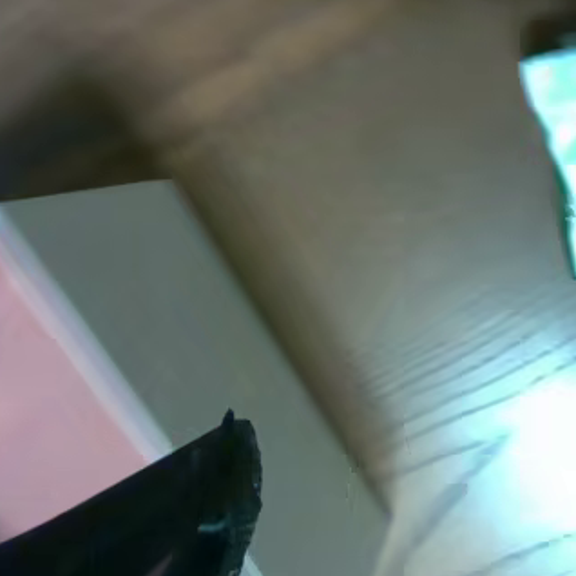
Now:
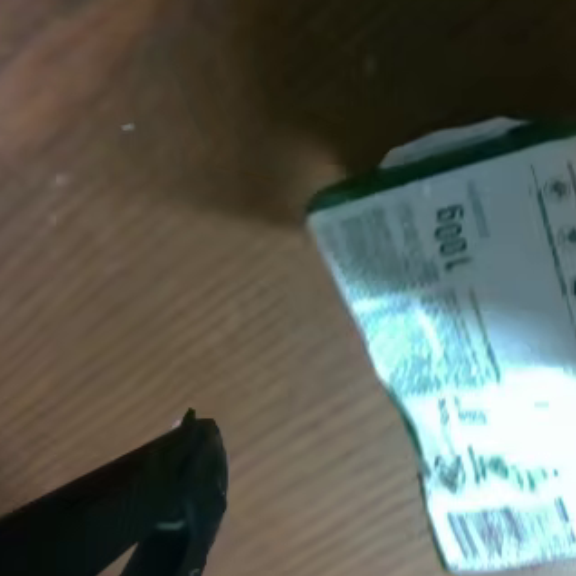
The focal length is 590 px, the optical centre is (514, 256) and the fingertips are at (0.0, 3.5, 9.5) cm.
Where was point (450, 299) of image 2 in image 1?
out of view
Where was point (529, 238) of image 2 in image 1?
out of view
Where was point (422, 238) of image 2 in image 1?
out of view
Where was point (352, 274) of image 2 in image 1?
[543, 93]
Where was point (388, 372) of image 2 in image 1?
[557, 150]
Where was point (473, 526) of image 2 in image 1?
out of view
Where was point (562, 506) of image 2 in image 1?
out of view
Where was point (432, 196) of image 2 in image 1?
out of view
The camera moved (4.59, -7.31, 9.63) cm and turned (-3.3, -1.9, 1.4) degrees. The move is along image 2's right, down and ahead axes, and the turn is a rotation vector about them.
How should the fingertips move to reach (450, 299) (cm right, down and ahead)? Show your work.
Match in image 1: out of view, so can't triangulate
Depth ~ 10.6 cm
Right of the camera = (x - centre x) * depth / focal length = (450 - 514) * 10.6 / 590 = -1.1 cm
Down from the camera = (y - centre y) * depth / focal length = (299 - 256) * 10.6 / 590 = 0.8 cm
Offset = (right, down, depth) - fingertips = (-1.1, 0.8, 10.6) - (0.0, 3.5, 9.5) = (-1.1, -2.7, 1.1) cm
If I closed now, would that point be between the fingertips? no
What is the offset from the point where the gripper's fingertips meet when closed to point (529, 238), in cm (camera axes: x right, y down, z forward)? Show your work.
Match in image 1: out of view, so can't triangulate
Depth ~ 10.2 cm
Right of the camera = (x - centre x) * depth / focal length = (529 - 514) * 10.2 / 590 = 0.3 cm
Down from the camera = (y - centre y) * depth / focal length = (238 - 256) * 10.2 / 590 = -0.3 cm
Offset = (right, down, depth) - fingertips = (0.3, -0.3, 10.2) - (0.0, 3.5, 9.5) = (0.3, -3.8, 0.7) cm
If I closed now, would that point be between the fingertips? no
